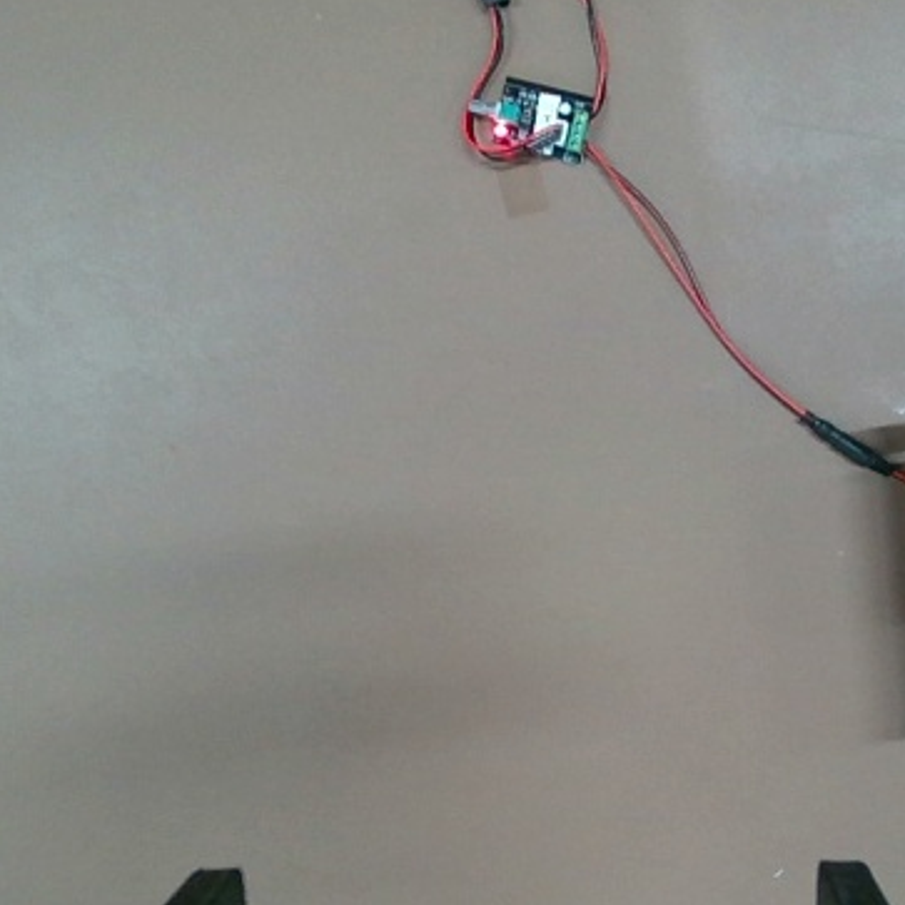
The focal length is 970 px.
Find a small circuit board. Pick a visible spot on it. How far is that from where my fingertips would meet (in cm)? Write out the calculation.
Where the fingertips would meet: at (537, 887), depth ≈ 16.4 cm
Small circuit board: at (532, 110), depth ≈ 51.2 cm
Forward = object depth - fingertip depth = 51.2 - 16.4 = 34.8 cm
Right of the fingertips ≈ -2.5 cm
Down from the fingertips ≈ -28.1 cm
Total distance = sqrt(forward^2 + right^2 + down^2) = sqrt(34.8^2 + (-2.5)^2 + (-28.1)^2) = 44.8 cm
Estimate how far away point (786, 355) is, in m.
0.544
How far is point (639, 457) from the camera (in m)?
0.557
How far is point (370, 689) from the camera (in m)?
0.588
